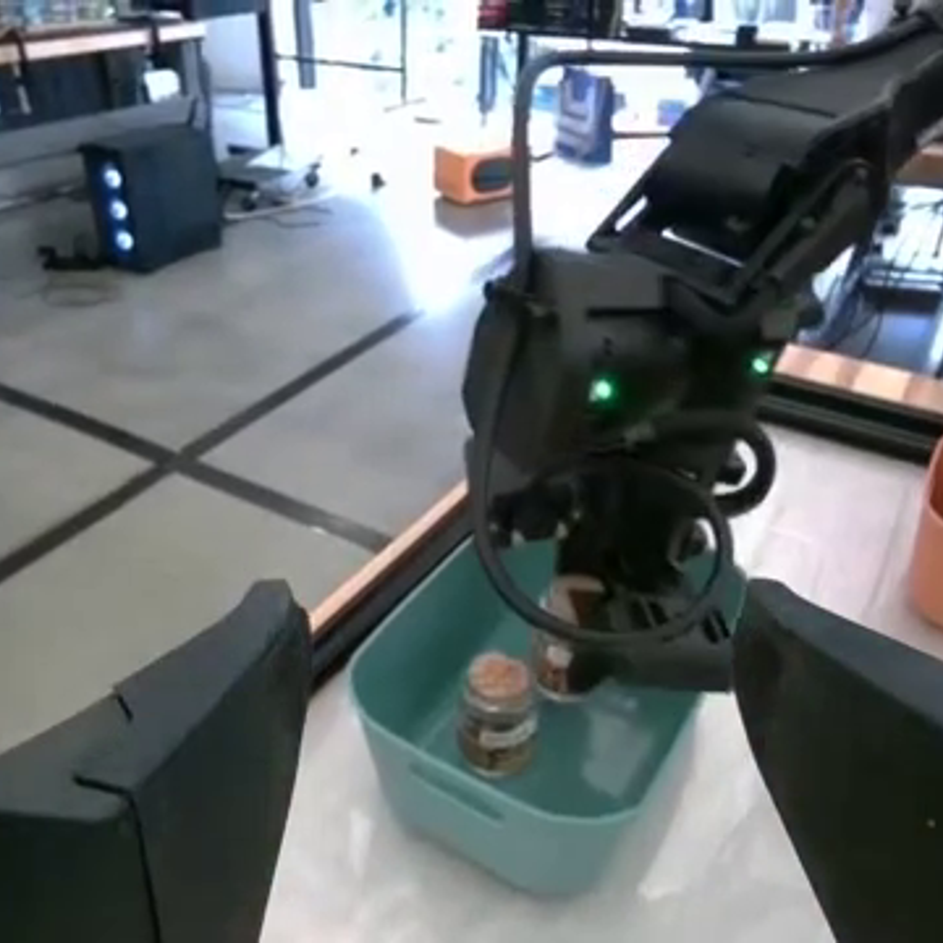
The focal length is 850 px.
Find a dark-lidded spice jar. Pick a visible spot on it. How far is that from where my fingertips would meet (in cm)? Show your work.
Where the fingertips would meet: pixel (518, 627), depth ~ 11.0 cm
Dark-lidded spice jar: pixel (499, 703), depth ~ 40.4 cm
Ahead = object depth - fingertip depth = 40.4 - 11.0 = 29.4 cm
Right of the fingertips ~ 1.8 cm
Down from the fingertips ~ 8.8 cm
Straight-line distance = sqrt(ahead**2 + right**2 + down**2) = sqrt(29.4**2 + 1.8**2 + 8.8**2) = 30.7 cm
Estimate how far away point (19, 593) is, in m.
1.81
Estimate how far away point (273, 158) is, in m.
4.47
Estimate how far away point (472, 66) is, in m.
4.87
